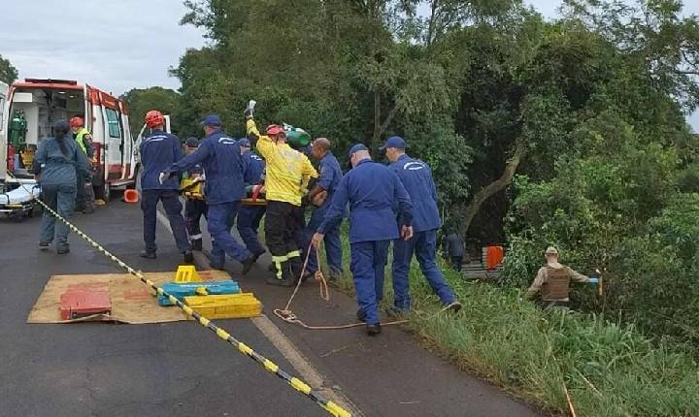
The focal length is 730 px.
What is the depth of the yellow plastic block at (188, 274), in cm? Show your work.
Edges: (173, 278), (199, 278)
Real size ≈ 28.3 cm
Apparent size = 199 - 173 = 26 px
Distance = focal length * real size / apparent size = 730 * 28.3 / 26 = 794.6 cm
